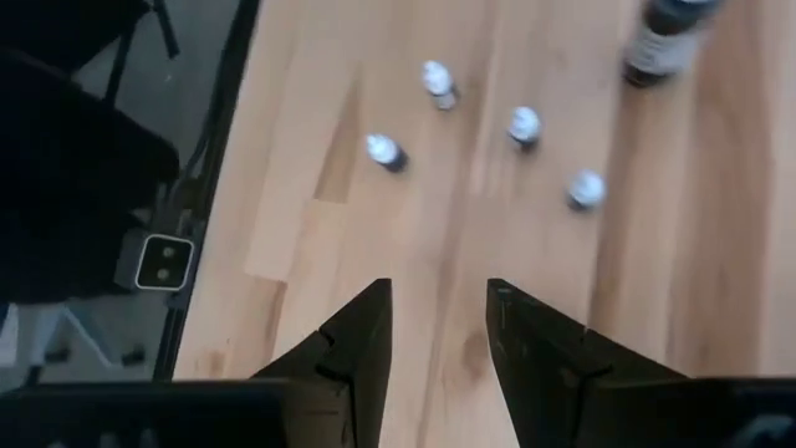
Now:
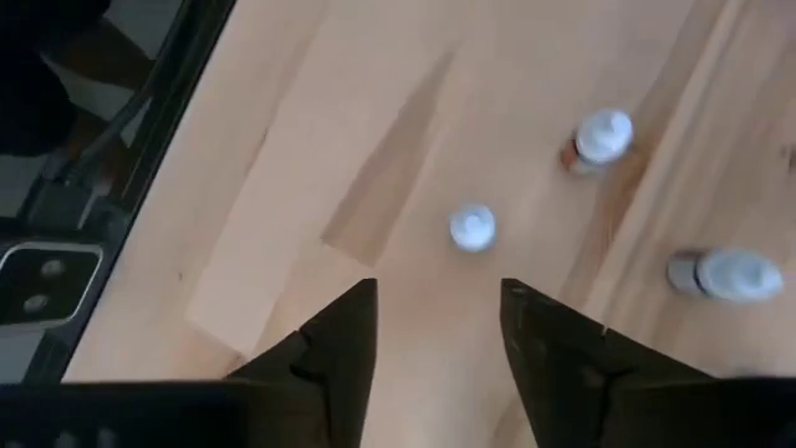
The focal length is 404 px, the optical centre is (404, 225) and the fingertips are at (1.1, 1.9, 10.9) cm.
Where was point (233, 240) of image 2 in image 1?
[264, 215]
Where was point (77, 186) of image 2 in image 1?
[174, 207]
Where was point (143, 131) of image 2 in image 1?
[206, 164]
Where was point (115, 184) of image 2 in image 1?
[193, 204]
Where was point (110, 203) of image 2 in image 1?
[192, 216]
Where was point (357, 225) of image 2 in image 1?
[332, 182]
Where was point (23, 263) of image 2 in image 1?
[153, 247]
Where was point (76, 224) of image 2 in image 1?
[176, 231]
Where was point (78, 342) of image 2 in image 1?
[188, 307]
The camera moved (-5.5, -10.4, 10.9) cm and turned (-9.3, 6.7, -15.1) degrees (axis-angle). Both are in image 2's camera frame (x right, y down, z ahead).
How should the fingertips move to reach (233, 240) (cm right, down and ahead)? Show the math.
In image 1: (264, 215)
Lens distortion: small
With the camera's turn undone = (264, 215) rotated by (9.3, -6.7, 15.1) degrees = (222, 101)
Disparity in y = 101 - 240 = -139 px
Pixels from centre = 101 - 225 = -124 px
Depth = (focal length * move down - pixels from centre * move ahead) / disparity = (404 * (-10.4) - (-124) * 10.9) / (-139) = (-4201.6 - (-1351.6)) / (-139) = -2850 / (-139) = 20.5 cm
Right of the camera = (x - centre x) * depth / focal length = (233 - 404) * 20.5 / 404 = -8.7 cm
Down from the camera = (y - centre y) * depth / focal length = (240 - 225) * 20.5 / 404 = 0.8 cm
From the fingertips = (right, down, depth) - fingertips = (-8.7, 0.8, 20.5) - (1.1, 1.9, 10.9) = (-9.8, -1.1, 9.6) cm
Between the fingers? no
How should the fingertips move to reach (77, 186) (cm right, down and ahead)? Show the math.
In image 1: (174, 207)
Lens distortion: small
With the camera's turn undone = (174, 207) rotated by (9.3, -6.7, 15.1) degrees = (121, 63)
Disparity in y = 63 - 186 = -123 px
Pixels from centre = 63 - 225 = -162 px
Depth = (focal length * move down - pixels from centre * move ahead) / disparity = (404 * (-10.4) - (-162) * 10.9) / (-123) = (-4201.6 - (-1765.8)) / (-123) = -2435.8 / (-123) = 19.8 cm
Right of the camera: about -16.2 cm
Down from the camera: about -2.0 cm
From the fingertips = (right, down, depth) - fingertips = (-16.2, -2.0, 19.8) - (1.1, 1.9, 10.9) = (-17.3, -3.9, 8.9) cm
Between the fingers? no
